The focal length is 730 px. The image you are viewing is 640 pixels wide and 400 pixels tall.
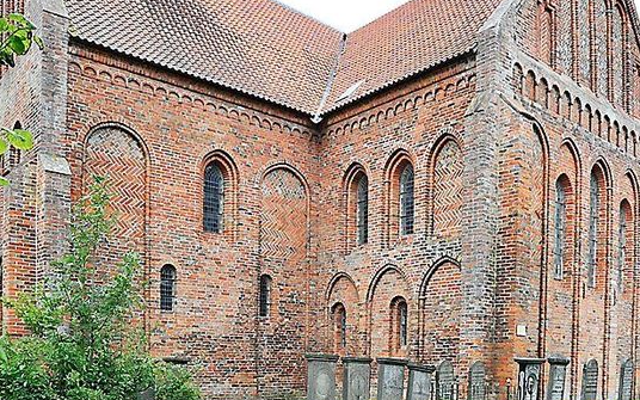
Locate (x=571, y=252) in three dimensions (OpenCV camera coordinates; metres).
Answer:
(7.31, 1.52, 20.72)

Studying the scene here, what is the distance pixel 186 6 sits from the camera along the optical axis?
23442 mm

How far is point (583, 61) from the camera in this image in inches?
865

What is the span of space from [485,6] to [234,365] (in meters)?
12.5

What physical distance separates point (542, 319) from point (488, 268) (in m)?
2.49

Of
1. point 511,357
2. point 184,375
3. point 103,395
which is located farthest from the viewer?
point 511,357

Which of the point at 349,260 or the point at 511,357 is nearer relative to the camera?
the point at 511,357

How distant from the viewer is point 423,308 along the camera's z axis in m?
19.5

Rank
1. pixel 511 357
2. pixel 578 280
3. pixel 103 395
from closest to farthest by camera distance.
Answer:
1. pixel 103 395
2. pixel 511 357
3. pixel 578 280

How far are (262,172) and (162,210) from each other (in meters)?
3.43

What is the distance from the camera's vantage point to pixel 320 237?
917 inches

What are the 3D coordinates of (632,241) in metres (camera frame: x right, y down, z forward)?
(10.44, 1.39, 23.66)

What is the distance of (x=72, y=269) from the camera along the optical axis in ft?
39.6

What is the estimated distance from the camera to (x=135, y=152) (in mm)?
19885

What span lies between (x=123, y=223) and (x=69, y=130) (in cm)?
265

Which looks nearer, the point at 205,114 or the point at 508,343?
the point at 508,343

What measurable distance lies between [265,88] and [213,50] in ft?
6.15

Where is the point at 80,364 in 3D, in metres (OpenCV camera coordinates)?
(-3.53, 2.46, 11.26)

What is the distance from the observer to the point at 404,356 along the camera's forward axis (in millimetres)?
20089

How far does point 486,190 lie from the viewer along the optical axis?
17.9 m

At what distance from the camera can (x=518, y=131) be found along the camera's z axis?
1830cm

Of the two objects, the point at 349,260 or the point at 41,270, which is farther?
the point at 349,260

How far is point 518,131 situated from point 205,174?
8.93 meters
